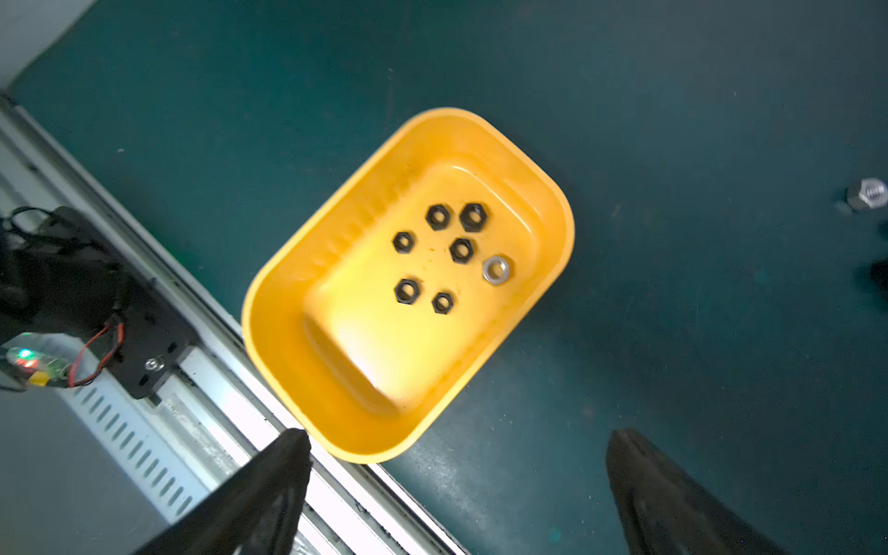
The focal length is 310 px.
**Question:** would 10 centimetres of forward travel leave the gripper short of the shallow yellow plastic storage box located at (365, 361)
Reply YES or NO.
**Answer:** YES.

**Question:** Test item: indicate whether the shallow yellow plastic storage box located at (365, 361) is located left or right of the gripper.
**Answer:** Left.

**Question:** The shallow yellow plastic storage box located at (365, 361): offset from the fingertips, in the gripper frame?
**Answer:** 7.9 centimetres to the left, 11.0 centimetres down, 16.1 centimetres forward.

